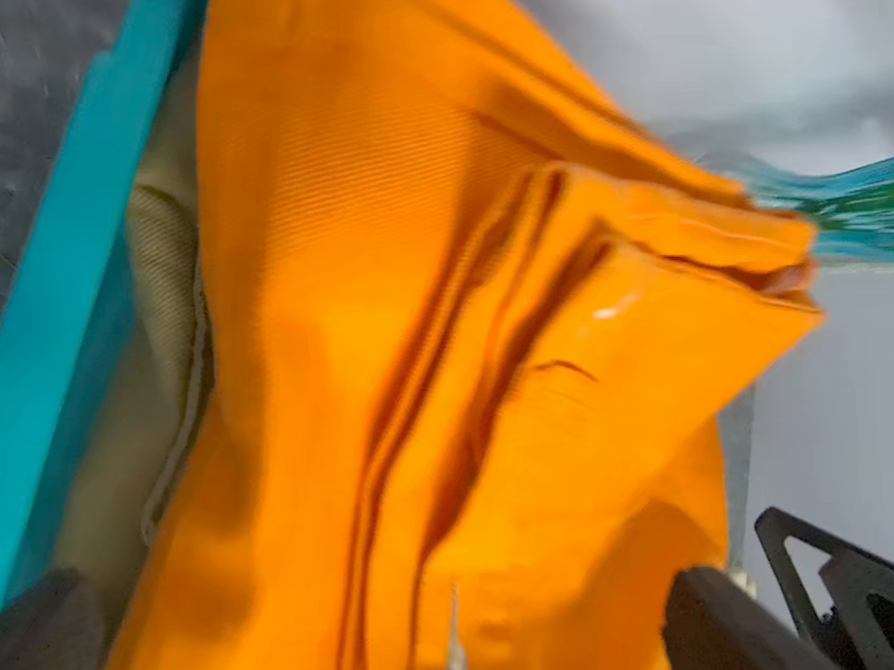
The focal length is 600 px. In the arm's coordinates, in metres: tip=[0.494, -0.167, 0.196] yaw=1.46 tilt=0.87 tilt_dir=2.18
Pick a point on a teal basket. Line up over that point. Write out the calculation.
Teal basket: pixel (63, 327)
Going straight down, the gripper lands at: (188, 498)
Gap right in the picture ≈ -0.028 m
Gap up in the picture ≈ 0.039 m
Picture right, in the arm's axes = (cos(yaw), sin(yaw)) = (cos(1.46), sin(1.46)) = (0.111, 0.994)
Picture up, in the arm's axes = (-sin(yaw), cos(yaw)) = (-0.994, 0.111)
Move = gap right * picture right + gap up * picture up = -0.028 * (0.111, 0.994) + 0.039 * (-0.994, 0.111) = (-0.042, -0.024) m
New position = tip + move = (0.494, -0.167) + (-0.042, -0.024) = (0.452, -0.191) m
Distance to move = sqrt((-0.042)^2 + (-0.024)^2) = 0.048 m
Lined up before the move (within 0.02 m)? 0.048 >= 0.02, so no
